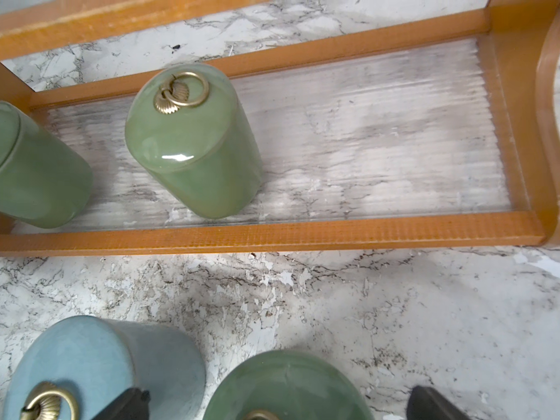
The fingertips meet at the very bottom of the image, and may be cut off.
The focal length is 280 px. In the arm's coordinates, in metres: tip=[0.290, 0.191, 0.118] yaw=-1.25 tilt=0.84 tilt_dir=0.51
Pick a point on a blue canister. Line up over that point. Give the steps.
Blue canister: pixel (93, 357)
Spot straight below the gripper: (282, 399)
Gap right in the picture: about -0.094 m
Gap up in the picture: about 0.013 m
Picture right, in the arm's axes = (cos(yaw), sin(yaw)) = (cos(-1.25), sin(-1.25)) = (0.315, -0.949)
Picture up, in the arm's axes = (-sin(yaw), cos(yaw)) = (0.949, 0.315)
Move = gap right * picture right + gap up * picture up = -0.094 * (0.315, -0.949) + 0.013 * (0.949, 0.315) = (-0.017, 0.093) m
Goal = tip + move = (0.290, 0.191) + (-0.017, 0.093) = (0.273, 0.284) m
Length of the move = sqrt((-0.017)^2 + 0.093^2) = 0.095 m
Lined up to begin with (within 0.02 m)? 0.095 >= 0.02, so no
